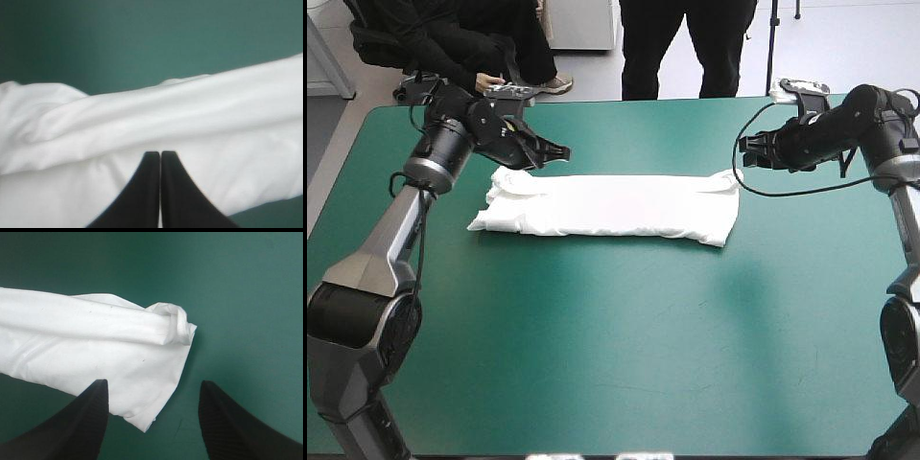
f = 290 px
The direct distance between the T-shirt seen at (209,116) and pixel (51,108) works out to 14.3 centimeters.
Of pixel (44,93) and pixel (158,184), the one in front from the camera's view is pixel (158,184).
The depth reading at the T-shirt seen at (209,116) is 26.7 centimeters.
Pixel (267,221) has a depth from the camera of 27.5 centimeters.
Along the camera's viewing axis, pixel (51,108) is 26.0 centimeters out.
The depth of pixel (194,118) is 26.5 centimeters.
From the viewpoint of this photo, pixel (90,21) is 28.4 centimeters away.
